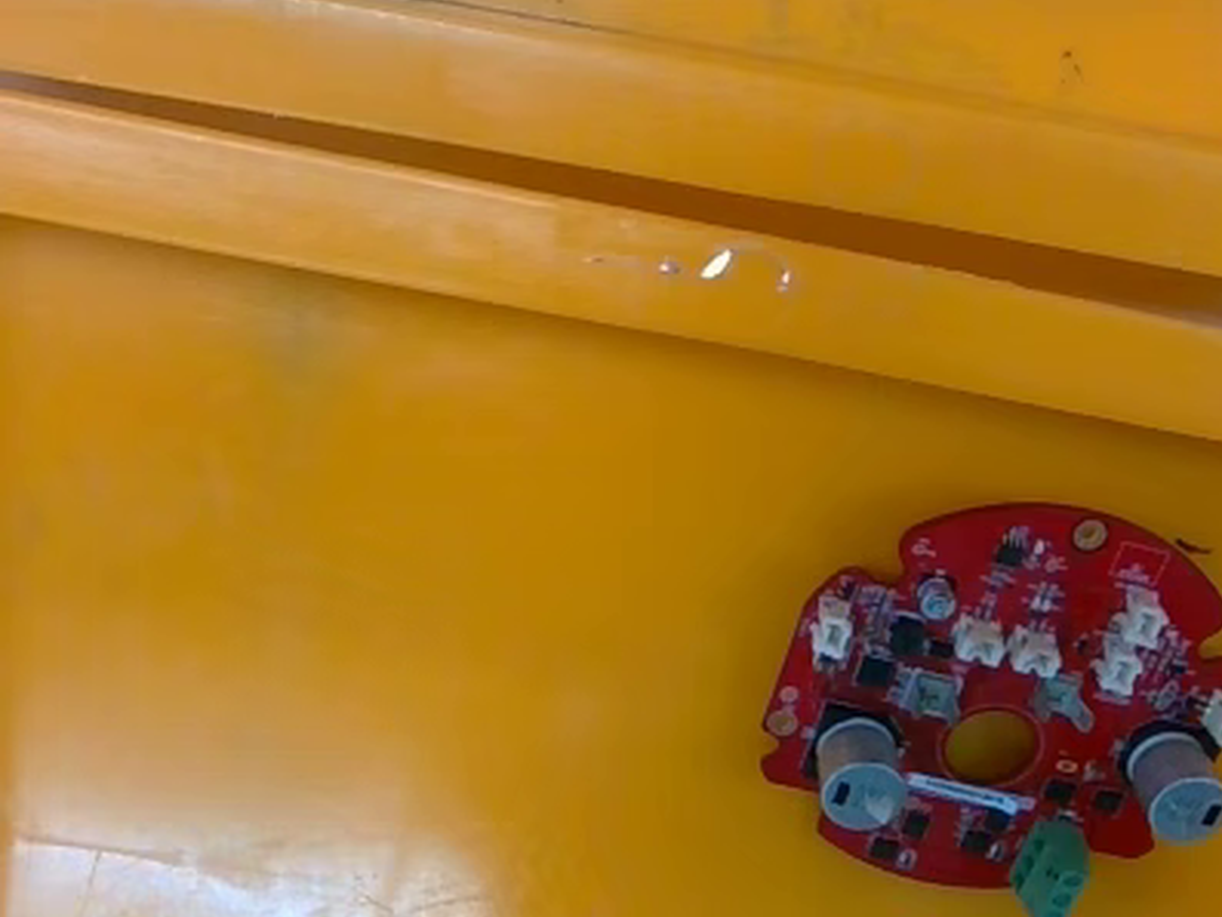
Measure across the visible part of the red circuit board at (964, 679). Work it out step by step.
Actual size ≈ 7.1 cm
Edge pixels: (800, 616), (1128, 742)
Apparent size = √((1128 - 800)² + (742 - 616)²) = 351 px
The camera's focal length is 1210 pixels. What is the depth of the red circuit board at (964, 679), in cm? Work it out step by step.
Distance from the camera = focal length × actual size / apparent size = 1210 × 7.1 / 351 = 24.5 cm
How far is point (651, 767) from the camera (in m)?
0.25
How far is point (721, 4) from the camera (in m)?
0.21
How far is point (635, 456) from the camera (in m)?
0.23
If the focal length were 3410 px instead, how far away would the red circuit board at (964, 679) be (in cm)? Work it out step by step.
Distance from the camera = focal length × actual size / apparent size = 3410 × 7.1 / 351 = 69.0 cm
